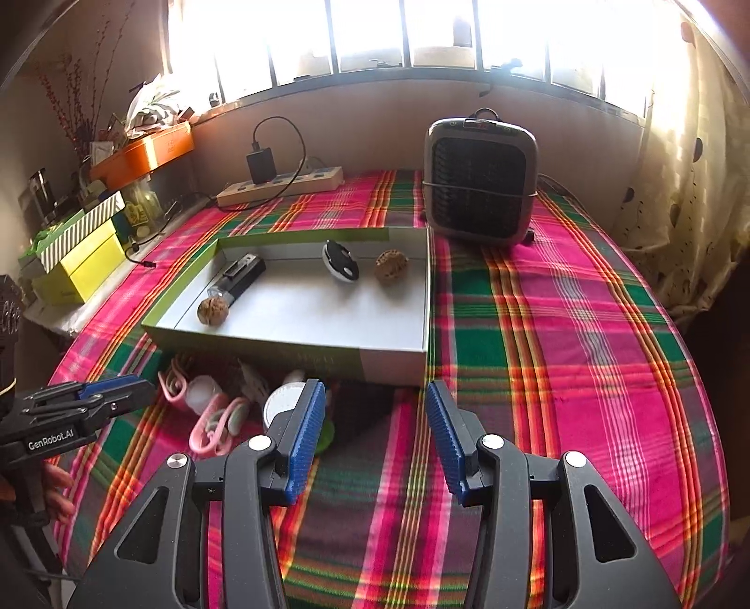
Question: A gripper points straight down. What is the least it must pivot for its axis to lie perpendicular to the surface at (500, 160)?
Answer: 83°

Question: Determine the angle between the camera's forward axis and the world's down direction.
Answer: 49°

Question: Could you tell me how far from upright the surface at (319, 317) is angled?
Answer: 89°

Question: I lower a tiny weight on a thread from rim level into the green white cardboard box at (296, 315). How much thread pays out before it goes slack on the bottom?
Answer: 3.5 centimetres

